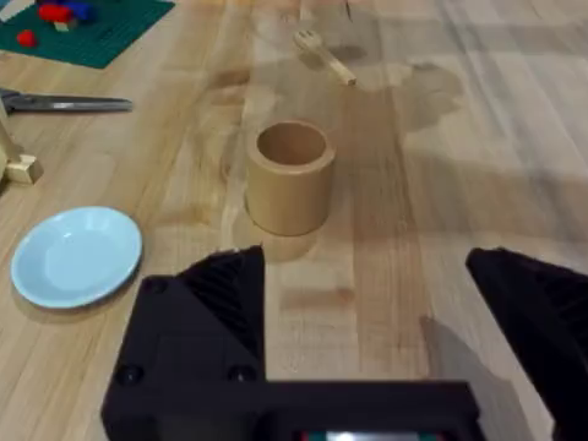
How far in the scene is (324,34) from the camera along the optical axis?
1.650ft

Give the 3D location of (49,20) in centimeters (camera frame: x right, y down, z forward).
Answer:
(-26.5, -21.8, 47.1)

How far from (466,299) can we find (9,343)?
0.267m

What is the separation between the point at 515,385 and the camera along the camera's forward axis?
0.242 metres

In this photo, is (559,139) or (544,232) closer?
(544,232)

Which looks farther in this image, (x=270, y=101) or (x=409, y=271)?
(x=270, y=101)

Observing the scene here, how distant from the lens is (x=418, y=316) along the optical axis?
267 mm

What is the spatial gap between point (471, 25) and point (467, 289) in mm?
378

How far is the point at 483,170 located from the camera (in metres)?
0.359

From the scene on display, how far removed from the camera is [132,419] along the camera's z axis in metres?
0.116

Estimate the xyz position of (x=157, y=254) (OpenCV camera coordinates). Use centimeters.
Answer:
(-9.0, 2.2, 28.7)

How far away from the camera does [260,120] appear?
0.390m

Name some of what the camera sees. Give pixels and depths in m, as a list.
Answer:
- container (76, 252): 0.279 m
- fork (325, 55): 0.463 m

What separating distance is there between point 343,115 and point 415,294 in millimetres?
188

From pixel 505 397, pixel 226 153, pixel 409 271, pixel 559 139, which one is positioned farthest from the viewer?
pixel 559 139

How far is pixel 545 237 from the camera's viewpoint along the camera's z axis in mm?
315

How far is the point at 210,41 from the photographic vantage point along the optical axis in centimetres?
48.5

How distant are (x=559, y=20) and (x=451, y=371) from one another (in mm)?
494
